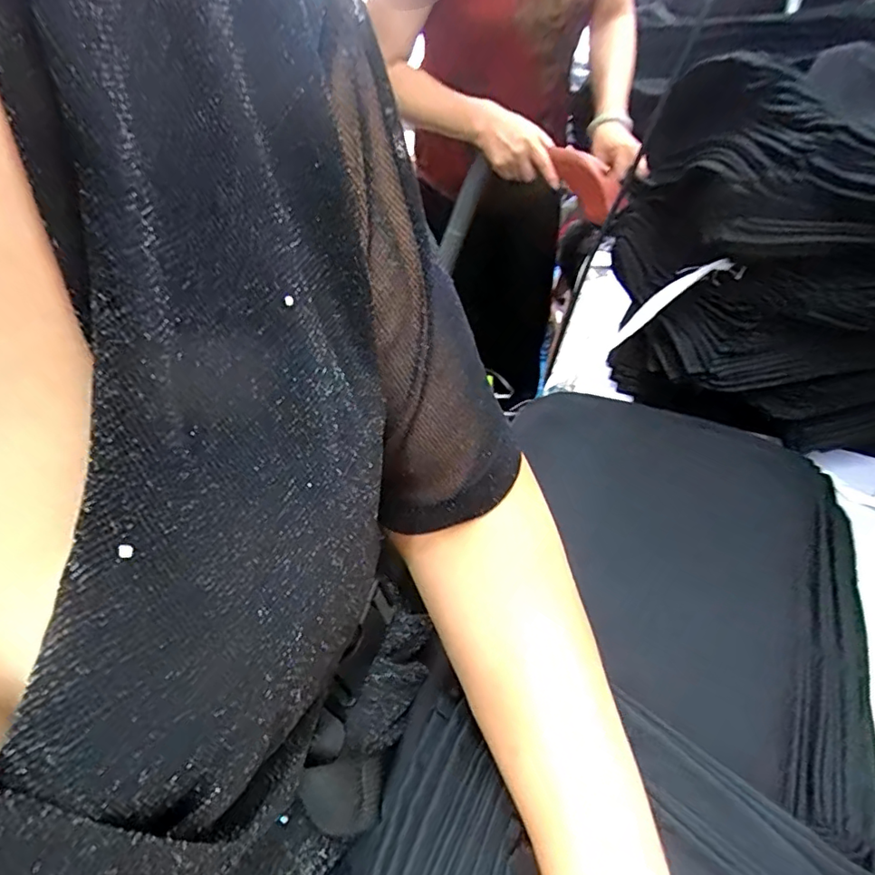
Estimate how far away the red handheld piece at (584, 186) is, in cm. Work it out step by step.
Endpoints: (550, 148), (603, 223)
Real size ~ 13.7 cm
Size in pixels = sqrt((603 - 550)**2 + (223 - 148)**2) = 92 px
Focal length ~ 550 px
Distance = focal length * real size / size in pixels = 550 * 13.7 / 92 = 81.9 cm
